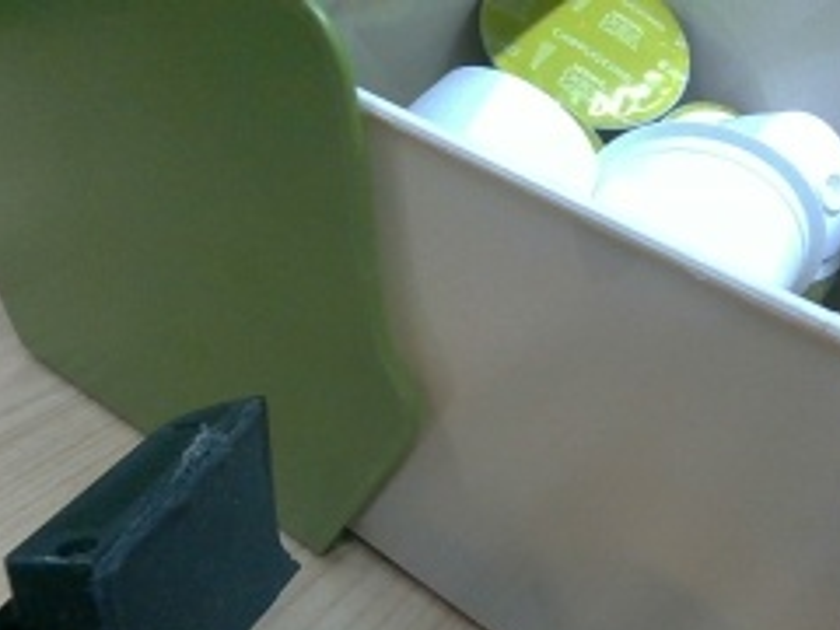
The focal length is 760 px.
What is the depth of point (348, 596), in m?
0.179
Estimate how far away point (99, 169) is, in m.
0.142
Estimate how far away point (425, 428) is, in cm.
13.3
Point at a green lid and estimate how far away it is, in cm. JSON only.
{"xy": [596, 50], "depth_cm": 18.6}
